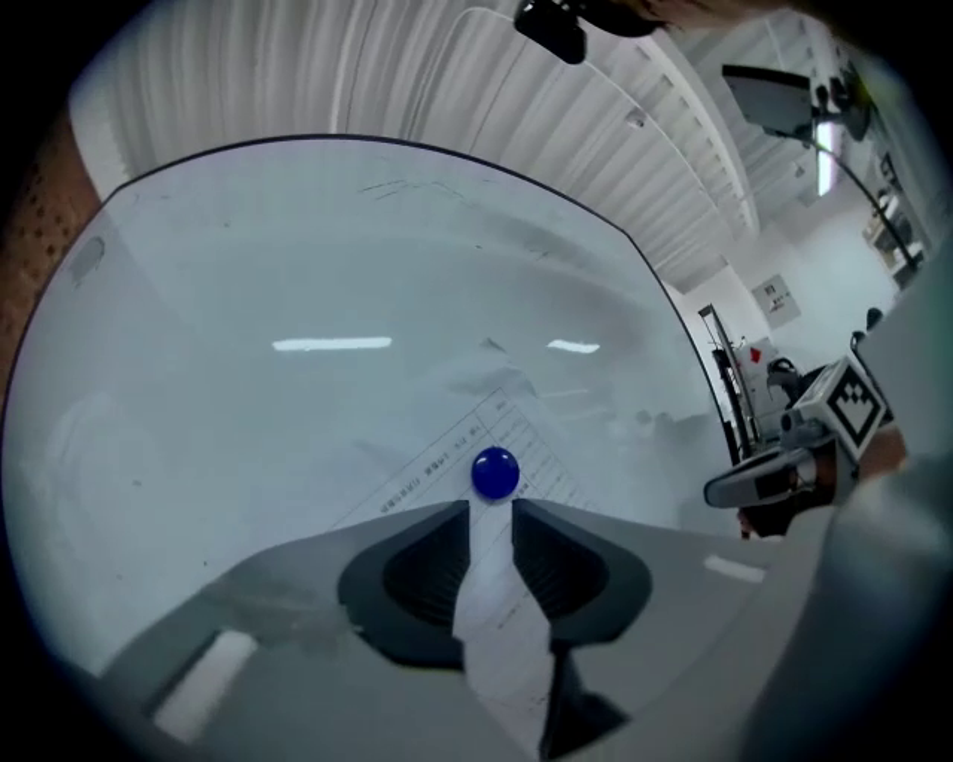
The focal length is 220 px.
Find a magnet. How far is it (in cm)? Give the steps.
Location: (493, 474)
Edge pixels: (495, 447), (495, 502)
Span in pixels = 502 - 447 = 55 px
Real span ≈ 3.2 cm
Distance from the camera = focal length · real span / span in pixels = 220 · 3.2 / 55 = 12.8 cm
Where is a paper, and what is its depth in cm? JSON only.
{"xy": [445, 456], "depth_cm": 11.8}
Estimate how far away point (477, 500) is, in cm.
11.6
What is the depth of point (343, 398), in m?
0.107
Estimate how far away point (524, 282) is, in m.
0.196
